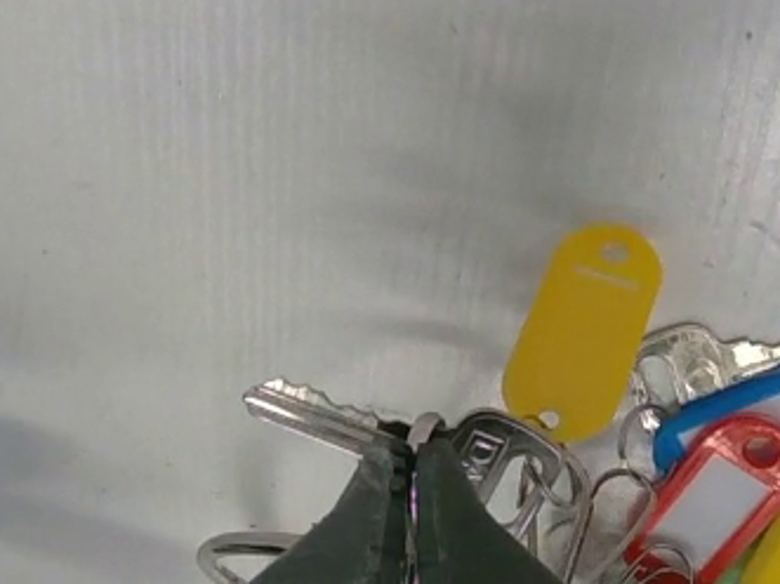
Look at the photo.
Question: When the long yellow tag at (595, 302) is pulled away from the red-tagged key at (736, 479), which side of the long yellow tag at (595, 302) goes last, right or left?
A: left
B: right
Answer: B

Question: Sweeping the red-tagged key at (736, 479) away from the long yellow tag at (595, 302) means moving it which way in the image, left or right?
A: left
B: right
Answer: B

